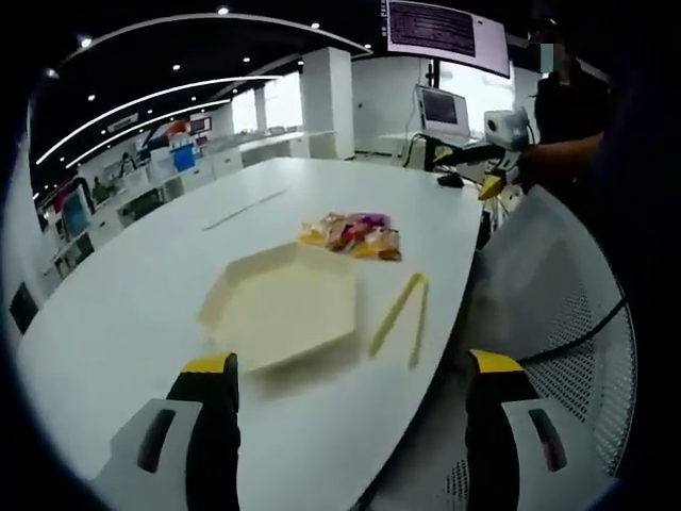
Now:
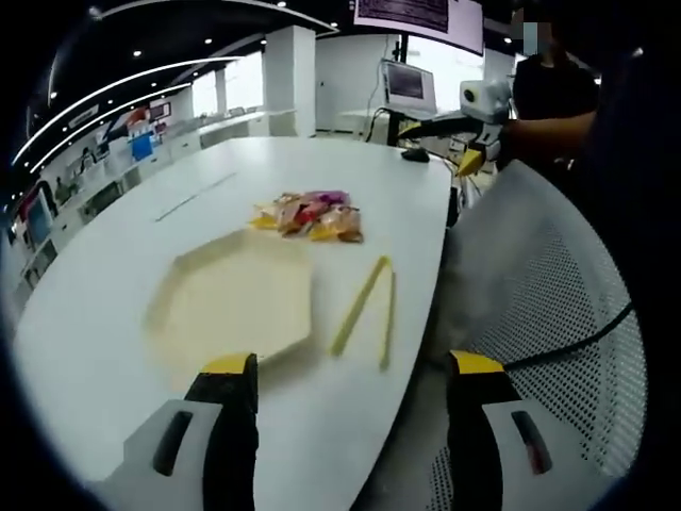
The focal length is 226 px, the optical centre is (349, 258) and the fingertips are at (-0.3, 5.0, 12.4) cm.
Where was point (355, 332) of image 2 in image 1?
[389, 337]
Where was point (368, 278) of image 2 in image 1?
[403, 291]
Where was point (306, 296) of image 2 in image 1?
[350, 304]
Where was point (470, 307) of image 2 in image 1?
[495, 326]
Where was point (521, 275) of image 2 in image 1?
[538, 295]
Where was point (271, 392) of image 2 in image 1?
[306, 387]
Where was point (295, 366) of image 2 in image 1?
[334, 363]
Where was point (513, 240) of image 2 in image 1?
[531, 261]
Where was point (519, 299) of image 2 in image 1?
[534, 315]
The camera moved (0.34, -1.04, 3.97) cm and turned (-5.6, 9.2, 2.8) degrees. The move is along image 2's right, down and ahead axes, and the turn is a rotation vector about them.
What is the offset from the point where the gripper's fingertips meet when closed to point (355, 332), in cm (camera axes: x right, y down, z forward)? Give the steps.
Same point in image 1: (389, 337)
Lens distortion: small
Corrected for the turn = (389, 337) rotated by (5.6, -9.2, -2.8) degrees = (355, 311)
Disparity in y = 311 - 332 = -21 px
Pixels from centre = 311 - 258 = 53 px
Depth = (focal length · move down - pixels from centre · move ahead) / disparity = (226 · (-1.04) - 53 · 3.97) / (-21) = (-235.04 - 210.41) / (-21) = -445.45 / (-21) = 21.2 cm
Right of the camera ≈ 0.6 cm
Down from the camera ≈ 7.2 cm
Offset = (right, down, depth) - fingertips = (0.6, 7.2, 21.2) - (-0.3, 5.0, 12.4) = (0.9, 2.2, 8.8) cm
Between the fingers? no
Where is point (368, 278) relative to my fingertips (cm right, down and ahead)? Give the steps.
Same point in image 1: (403, 291)
Lens distortion: too large to triangulate
Depth ≈ 26.2 cm
Right of the camera = (x - centre x) · depth / focal length = (368 - 349) · 26.2 / 226 = 2.2 cm
Down from the camera = (y - centre y) · depth / focal length = (278 - 258) · 26.2 / 226 = 2.3 cm
Offset = (right, down, depth) - fingertips = (2.2, 2.3, 26.2) - (-0.3, 5.0, 12.4) = (2.5, -2.7, 13.8) cm
Between the fingers? no
